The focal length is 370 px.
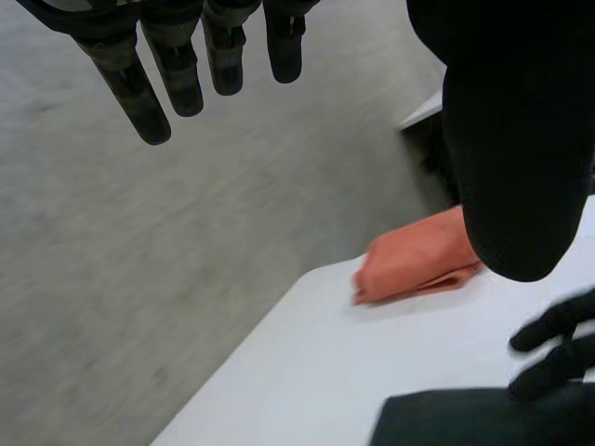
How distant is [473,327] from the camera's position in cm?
43.5

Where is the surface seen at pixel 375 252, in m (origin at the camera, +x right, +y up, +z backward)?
(0.140, -0.048, -0.669)

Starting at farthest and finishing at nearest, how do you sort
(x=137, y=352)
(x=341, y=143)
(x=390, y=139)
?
(x=390, y=139), (x=341, y=143), (x=137, y=352)

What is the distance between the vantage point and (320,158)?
1158 millimetres

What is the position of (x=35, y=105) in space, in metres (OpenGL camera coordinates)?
(-0.441, 0.203, -0.607)

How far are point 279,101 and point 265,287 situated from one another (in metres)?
0.561

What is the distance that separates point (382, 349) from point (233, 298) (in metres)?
0.391

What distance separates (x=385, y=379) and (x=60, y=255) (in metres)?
0.520

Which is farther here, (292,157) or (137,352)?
(292,157)

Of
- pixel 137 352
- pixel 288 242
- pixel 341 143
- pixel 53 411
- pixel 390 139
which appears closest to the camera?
pixel 53 411

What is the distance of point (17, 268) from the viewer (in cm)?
53.2

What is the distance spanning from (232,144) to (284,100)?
0.294 metres

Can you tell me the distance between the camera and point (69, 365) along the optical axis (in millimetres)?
546

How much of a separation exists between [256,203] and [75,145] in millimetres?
404

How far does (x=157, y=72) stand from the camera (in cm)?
79.2

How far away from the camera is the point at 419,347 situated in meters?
0.455

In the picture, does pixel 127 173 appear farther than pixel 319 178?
No

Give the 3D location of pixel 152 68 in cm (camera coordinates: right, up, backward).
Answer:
(-31.8, 34.4, -78.8)

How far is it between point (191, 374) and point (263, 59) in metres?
0.879

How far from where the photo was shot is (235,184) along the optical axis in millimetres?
877

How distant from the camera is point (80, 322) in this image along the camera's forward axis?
1.875 ft

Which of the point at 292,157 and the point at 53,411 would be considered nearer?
the point at 53,411

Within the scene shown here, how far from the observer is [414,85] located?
1970 mm
